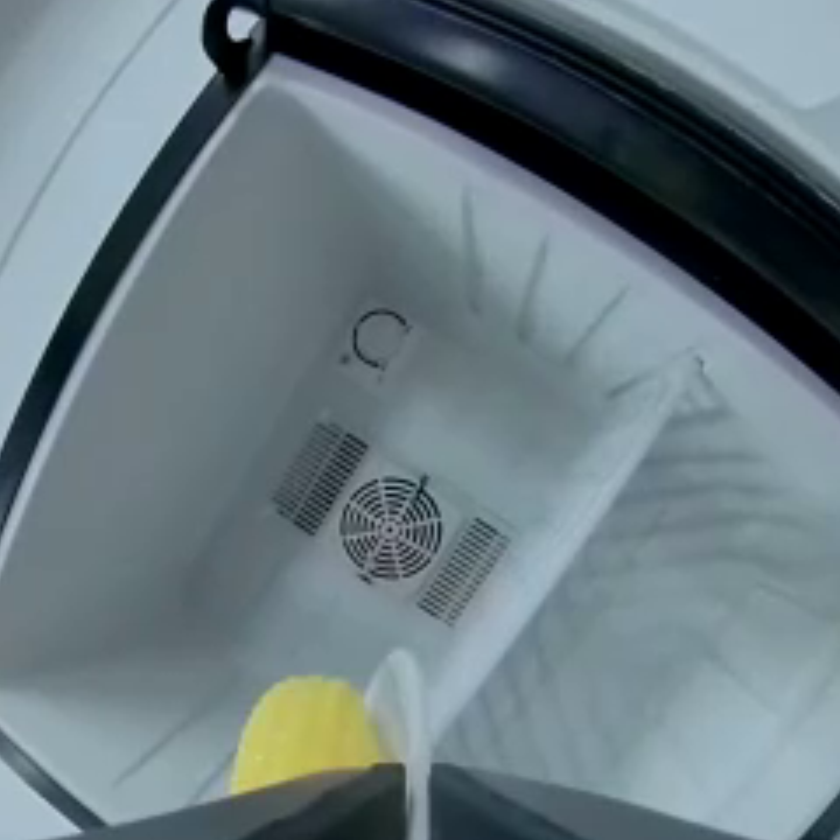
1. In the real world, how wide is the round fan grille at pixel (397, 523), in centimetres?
8 cm
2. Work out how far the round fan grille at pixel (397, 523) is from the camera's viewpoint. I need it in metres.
0.41 m
